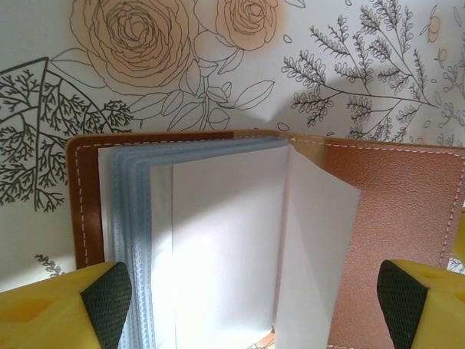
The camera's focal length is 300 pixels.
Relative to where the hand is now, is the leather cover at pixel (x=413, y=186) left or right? Right.
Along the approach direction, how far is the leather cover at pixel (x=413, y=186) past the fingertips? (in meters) 0.035 meters.
